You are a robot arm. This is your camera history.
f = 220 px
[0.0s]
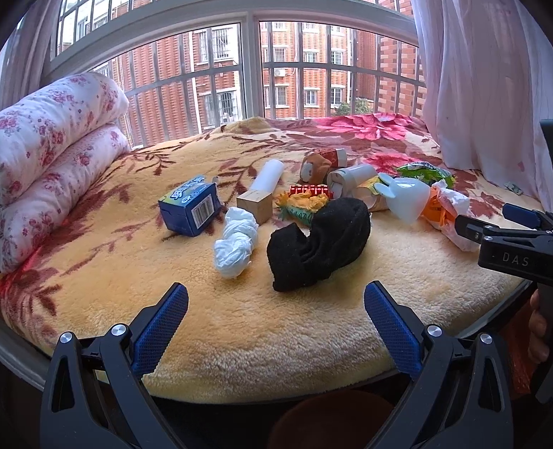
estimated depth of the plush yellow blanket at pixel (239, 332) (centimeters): 14.7
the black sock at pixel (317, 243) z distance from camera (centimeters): 16.3
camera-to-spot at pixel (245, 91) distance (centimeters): 60.7
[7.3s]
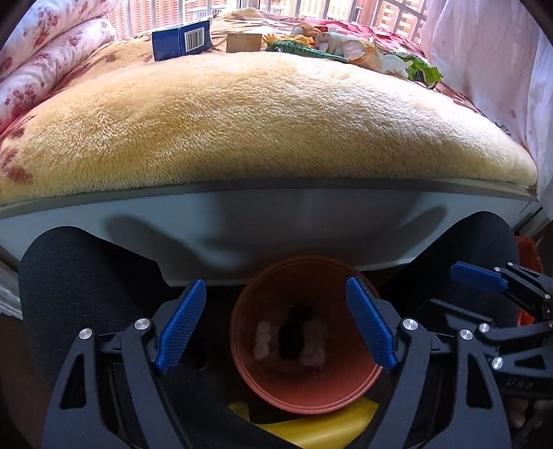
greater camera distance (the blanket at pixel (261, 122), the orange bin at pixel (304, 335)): orange bin
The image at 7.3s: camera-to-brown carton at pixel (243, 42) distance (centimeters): 20.9
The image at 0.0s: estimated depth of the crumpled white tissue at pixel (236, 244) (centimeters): 19.2
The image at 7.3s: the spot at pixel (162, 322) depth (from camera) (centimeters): 7.4
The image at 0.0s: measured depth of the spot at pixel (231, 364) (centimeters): 13.2
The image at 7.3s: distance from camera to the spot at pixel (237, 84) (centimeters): 12.1
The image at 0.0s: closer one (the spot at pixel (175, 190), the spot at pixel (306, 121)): spot at pixel (175, 190)
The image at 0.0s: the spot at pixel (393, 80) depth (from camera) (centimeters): 69.8
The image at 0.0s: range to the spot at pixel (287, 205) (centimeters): 28.0
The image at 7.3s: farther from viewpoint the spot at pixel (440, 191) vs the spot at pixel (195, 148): spot at pixel (440, 191)
